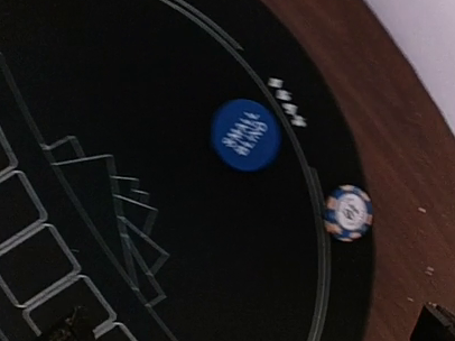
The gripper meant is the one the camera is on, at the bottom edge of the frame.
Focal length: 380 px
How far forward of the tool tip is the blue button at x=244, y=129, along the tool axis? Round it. Roughly 17cm
